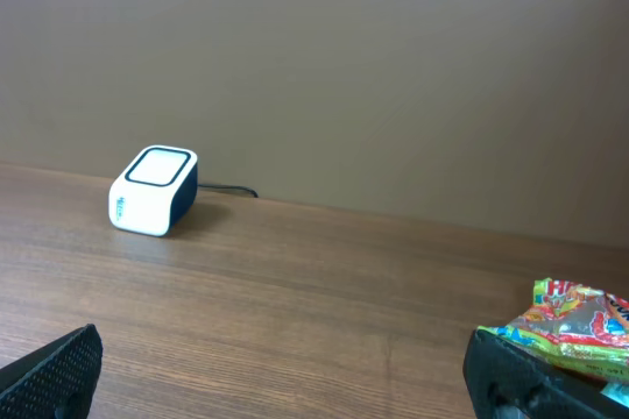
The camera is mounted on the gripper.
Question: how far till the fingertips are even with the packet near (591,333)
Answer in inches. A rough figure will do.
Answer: About 7 in.

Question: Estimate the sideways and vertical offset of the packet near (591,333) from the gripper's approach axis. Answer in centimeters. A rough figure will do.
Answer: 26 cm to the right / 16 cm down.

